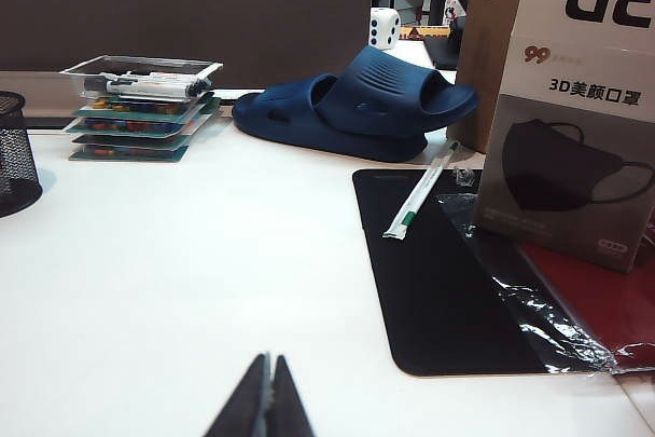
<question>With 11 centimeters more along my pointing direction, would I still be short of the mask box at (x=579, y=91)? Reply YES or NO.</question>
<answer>YES</answer>
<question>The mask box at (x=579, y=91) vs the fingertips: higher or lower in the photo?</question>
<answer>higher</answer>
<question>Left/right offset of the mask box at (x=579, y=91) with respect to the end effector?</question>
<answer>right 18.9 centimeters</answer>
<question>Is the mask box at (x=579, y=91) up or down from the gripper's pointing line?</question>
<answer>down</answer>
